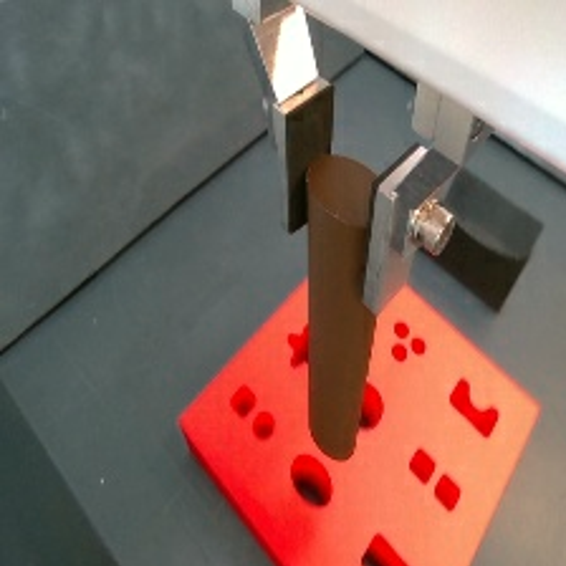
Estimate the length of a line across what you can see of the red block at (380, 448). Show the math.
Actual size ≈ 23.1 cm
Edge pixels: (275, 561), (474, 348)
Apparent size = √((474 − 275)² + (561 − 348)²) = 291 px
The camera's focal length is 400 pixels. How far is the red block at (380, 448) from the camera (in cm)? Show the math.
Depth = focal length × actual size ÷ apparent size = 400 × 23.1 ÷ 291 = 31.8 cm
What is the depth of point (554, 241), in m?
0.52
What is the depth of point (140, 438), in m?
0.37
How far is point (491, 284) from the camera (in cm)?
44.9
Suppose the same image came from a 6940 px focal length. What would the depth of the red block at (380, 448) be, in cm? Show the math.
Depth = focal length × actual size ÷ apparent size = 6940 × 23.1 ÷ 291 = 550.9 cm
